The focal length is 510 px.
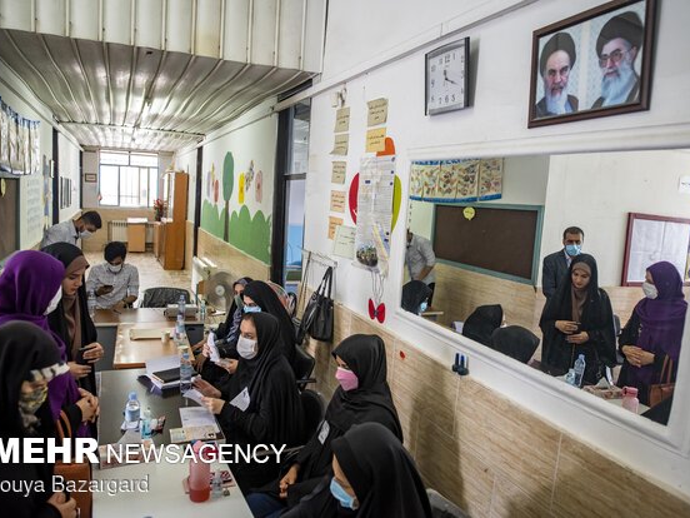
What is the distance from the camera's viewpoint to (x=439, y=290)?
2.83 metres

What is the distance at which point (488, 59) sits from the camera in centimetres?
242

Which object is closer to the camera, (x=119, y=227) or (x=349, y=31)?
(x=349, y=31)

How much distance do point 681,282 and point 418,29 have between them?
2093 millimetres

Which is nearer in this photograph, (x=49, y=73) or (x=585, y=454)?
(x=585, y=454)

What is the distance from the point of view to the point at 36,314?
245 centimetres

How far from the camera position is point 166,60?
4.27 meters

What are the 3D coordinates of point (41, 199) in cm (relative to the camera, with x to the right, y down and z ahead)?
(-440, -86, 750)

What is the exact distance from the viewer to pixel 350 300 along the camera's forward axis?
3871 mm

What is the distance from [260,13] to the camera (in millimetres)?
4146

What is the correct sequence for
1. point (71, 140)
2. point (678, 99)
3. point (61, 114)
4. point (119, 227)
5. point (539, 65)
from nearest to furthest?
point (678, 99)
point (539, 65)
point (61, 114)
point (71, 140)
point (119, 227)

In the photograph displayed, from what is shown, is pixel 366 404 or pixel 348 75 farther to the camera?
pixel 348 75

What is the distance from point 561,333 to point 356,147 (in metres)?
2.19

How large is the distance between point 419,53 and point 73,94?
482 cm

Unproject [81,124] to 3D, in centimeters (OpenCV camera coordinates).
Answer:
(-462, -236, 907)

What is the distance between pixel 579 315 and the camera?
203 cm

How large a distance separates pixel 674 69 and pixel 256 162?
17.8 ft

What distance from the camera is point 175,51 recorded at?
397cm

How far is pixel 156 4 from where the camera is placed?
385 cm

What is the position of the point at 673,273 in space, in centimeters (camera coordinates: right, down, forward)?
(106, 5, 165)

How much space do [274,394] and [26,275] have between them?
1.34 m

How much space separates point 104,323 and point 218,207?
4.88 m

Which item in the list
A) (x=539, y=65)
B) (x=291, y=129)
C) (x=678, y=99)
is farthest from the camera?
(x=291, y=129)
